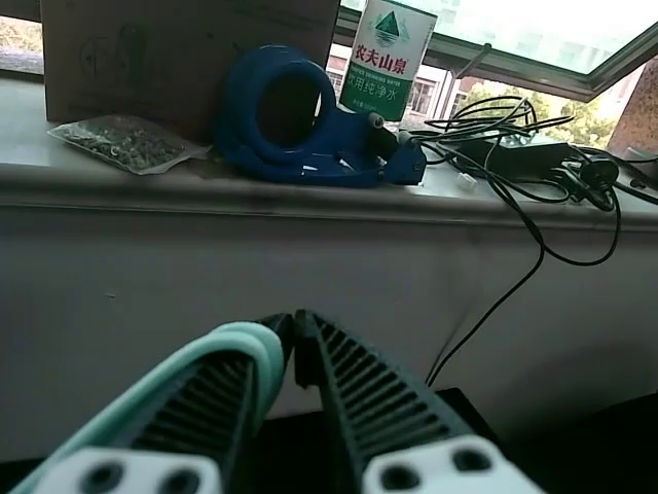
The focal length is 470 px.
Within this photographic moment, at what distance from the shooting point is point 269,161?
394 mm

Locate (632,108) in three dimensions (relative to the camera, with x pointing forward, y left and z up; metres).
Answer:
(1.000, -0.659, 0.281)

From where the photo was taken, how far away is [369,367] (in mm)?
105

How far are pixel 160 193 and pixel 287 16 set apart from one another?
7.48 inches

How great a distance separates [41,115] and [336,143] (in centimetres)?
24.8

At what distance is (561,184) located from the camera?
1.829 feet

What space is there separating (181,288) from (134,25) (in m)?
0.209

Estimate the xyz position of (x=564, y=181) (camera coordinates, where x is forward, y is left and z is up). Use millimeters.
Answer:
(554, -284, 69)

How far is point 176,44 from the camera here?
0.371m

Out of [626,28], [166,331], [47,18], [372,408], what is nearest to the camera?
[372,408]

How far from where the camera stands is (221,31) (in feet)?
1.251

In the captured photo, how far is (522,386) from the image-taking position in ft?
2.177

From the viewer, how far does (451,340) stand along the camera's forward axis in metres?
0.560

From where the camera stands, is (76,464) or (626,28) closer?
(76,464)

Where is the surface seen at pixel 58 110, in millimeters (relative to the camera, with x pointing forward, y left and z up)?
(357, 203, 98)

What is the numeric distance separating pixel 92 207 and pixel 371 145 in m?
0.260

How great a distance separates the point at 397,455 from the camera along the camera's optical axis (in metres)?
0.078

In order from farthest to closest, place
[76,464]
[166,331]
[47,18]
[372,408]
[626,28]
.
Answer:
[626,28]
[166,331]
[47,18]
[372,408]
[76,464]

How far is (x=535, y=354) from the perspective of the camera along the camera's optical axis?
63.2 cm

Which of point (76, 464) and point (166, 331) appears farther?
point (166, 331)

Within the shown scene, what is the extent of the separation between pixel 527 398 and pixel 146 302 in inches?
22.26

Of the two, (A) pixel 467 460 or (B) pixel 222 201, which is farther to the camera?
(B) pixel 222 201

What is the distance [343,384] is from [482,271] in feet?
1.499
